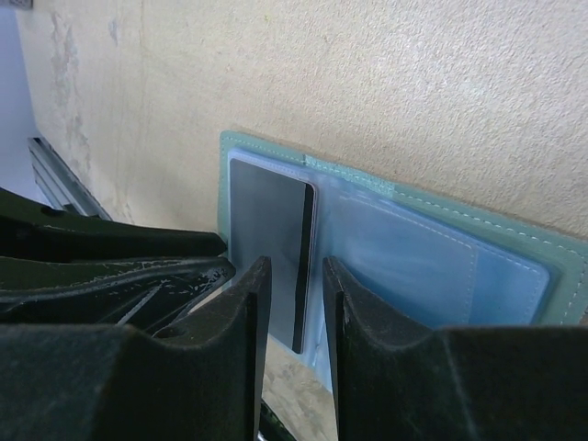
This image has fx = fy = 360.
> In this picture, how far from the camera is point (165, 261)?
Roughly 6.4 in
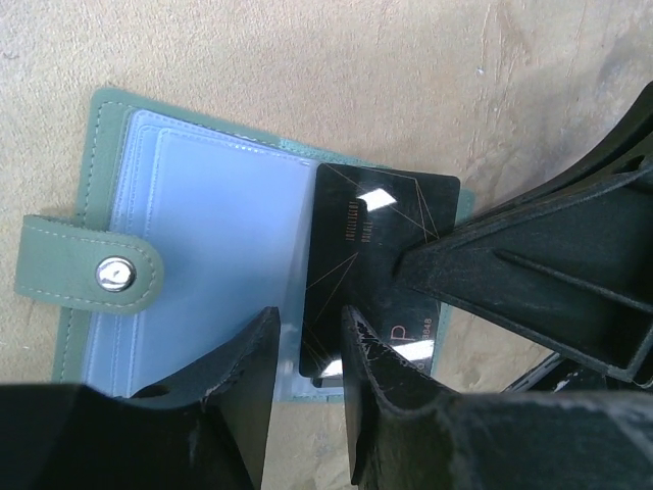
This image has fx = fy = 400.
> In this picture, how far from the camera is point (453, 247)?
Roughly 5.6 in
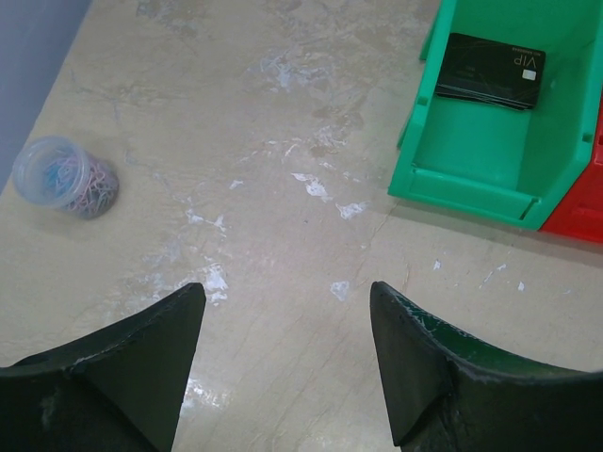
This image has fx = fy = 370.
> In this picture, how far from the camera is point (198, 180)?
Roughly 13.3 in
